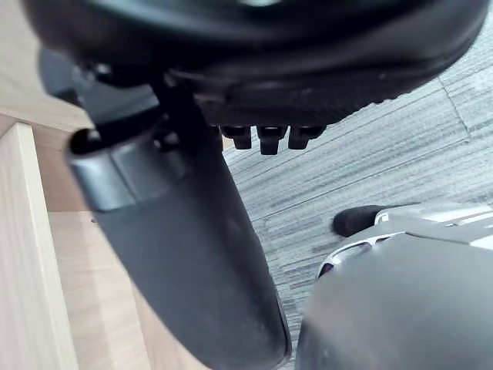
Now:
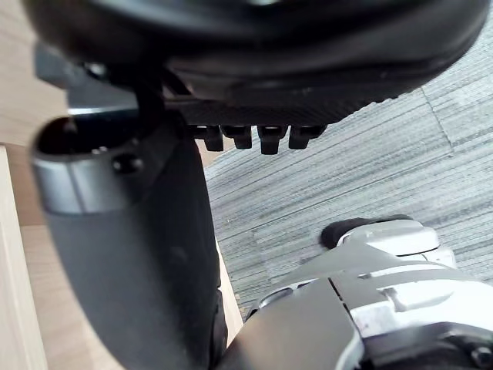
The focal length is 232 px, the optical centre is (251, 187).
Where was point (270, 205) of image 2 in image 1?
[282, 194]
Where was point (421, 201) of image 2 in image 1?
[437, 188]
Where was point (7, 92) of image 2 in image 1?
[35, 70]
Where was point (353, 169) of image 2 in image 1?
[367, 156]
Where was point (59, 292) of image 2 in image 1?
[78, 275]
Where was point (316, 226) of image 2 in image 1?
[329, 214]
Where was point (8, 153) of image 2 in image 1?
[35, 134]
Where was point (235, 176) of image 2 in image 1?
[247, 166]
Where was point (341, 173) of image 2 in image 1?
[354, 161]
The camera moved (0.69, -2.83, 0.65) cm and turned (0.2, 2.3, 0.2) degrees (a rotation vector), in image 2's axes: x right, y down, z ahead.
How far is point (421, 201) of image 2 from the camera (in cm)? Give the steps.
In image 1: (437, 188)
Lens distortion: small
Without the rotation = (437, 188) rotated by (-0.2, -2.3, -0.2) degrees = (422, 188)
Parallax in y = 188 - 201 = -13 px
Pixels from centre = 188 - 187 = 1 px
Depth = (focal length * move down - pixels from centre * move ahead) / parallax = (232 * (-2.83) - 1 * 0.65) / (-13) = (-656.56 - 0.65) / (-13) = -657.21 / (-13) = 50.6 cm
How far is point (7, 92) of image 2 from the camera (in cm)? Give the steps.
In image 1: (35, 70)
Lens distortion: too large to triangulate
Depth ~ 24.0 cm
